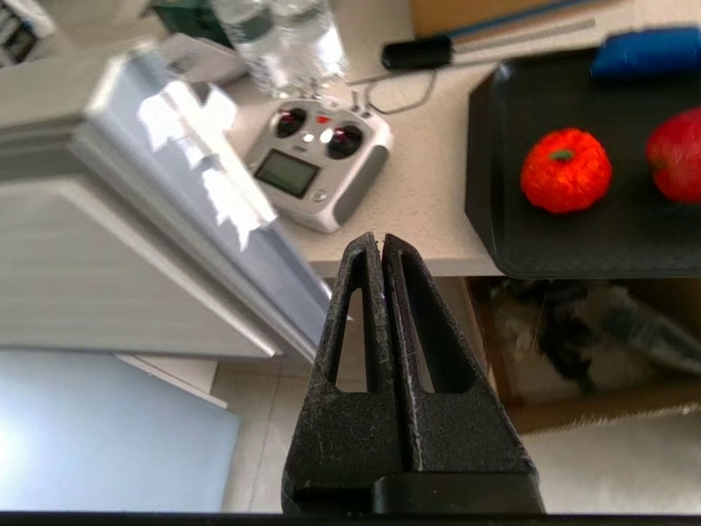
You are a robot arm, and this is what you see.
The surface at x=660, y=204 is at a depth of 44.7 centimeters.
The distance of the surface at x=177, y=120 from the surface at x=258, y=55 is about 42.0 centimeters.
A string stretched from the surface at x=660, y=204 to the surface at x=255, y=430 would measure 116.4 centimeters.
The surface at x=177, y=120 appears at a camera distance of 28.6 centimeters.
